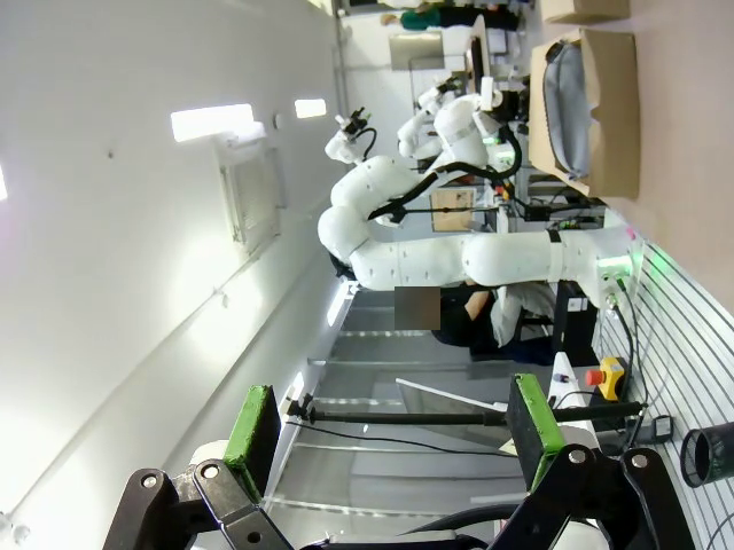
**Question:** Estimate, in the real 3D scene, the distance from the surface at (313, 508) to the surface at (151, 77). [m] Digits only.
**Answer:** 3.40

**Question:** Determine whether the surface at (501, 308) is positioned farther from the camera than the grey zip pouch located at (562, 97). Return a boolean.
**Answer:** True

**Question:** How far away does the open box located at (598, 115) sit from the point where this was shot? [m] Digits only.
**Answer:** 0.47

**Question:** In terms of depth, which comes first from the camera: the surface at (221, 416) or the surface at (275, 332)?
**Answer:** surface at (221, 416)

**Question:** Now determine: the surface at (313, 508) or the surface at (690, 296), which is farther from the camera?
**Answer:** surface at (313, 508)

